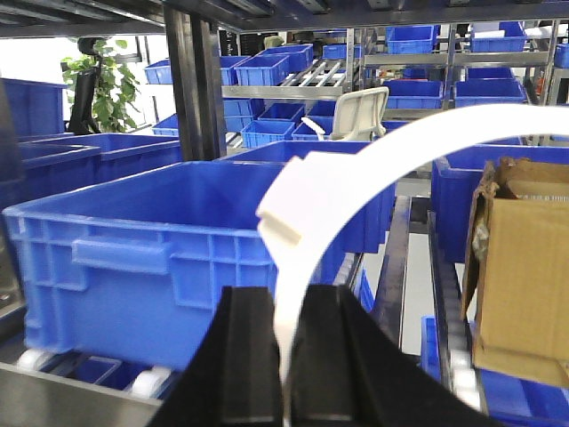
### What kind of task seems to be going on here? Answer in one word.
Sorting

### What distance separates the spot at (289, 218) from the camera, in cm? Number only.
11.1

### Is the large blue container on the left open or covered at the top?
The large blue container is open at the top.

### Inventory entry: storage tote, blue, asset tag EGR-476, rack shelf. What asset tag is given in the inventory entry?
EGR-476

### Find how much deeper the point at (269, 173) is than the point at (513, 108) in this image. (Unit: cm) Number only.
71.1

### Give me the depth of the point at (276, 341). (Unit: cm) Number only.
9.8

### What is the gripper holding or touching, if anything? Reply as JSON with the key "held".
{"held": "a curved white strip or tube"}

